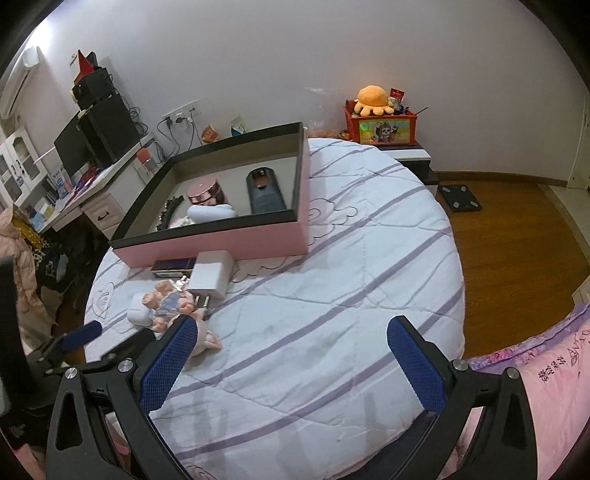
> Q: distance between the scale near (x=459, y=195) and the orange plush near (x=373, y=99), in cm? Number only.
86.0
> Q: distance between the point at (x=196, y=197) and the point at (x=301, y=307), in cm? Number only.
18.5
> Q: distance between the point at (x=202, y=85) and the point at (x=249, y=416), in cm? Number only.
133.9
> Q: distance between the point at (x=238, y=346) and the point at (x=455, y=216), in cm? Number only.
137.3
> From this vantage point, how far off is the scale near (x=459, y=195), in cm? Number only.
114.2
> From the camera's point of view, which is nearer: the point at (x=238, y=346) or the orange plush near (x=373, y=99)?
point at (x=238, y=346)
